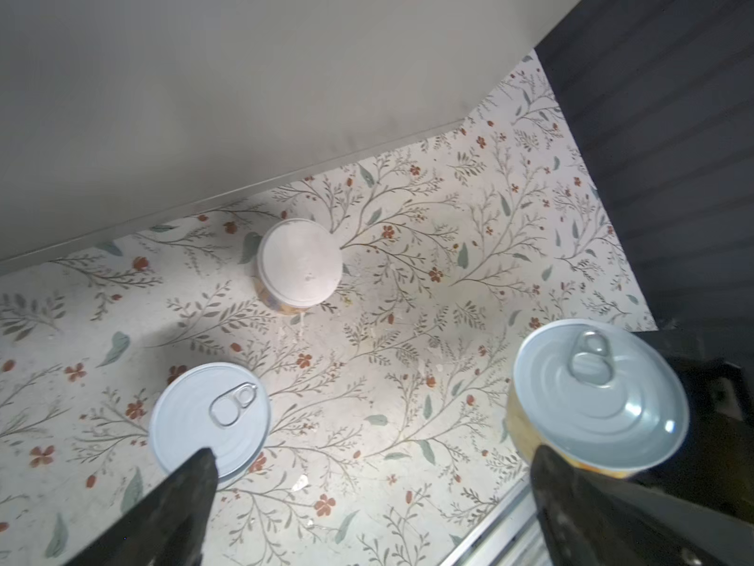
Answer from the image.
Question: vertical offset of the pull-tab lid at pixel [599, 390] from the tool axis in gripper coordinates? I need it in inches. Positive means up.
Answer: -1.3

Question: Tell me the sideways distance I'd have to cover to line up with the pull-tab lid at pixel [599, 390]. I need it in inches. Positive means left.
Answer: -4.7

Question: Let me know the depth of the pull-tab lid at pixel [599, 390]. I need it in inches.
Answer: 6.5

